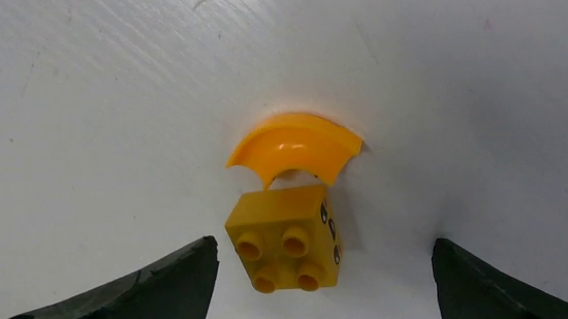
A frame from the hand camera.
Going from the yellow brick at 282,231 to the orange curved lego at 289,141, what are the camera-frame left/right, up/down and forward/back distances? In m, please.
Answer: Right: 0.003 metres, up: 0.028 metres, back: 0.004 metres
I'm curious, is the yellow brick at 282,231 narrower than 0.02 metres?
Answer: No
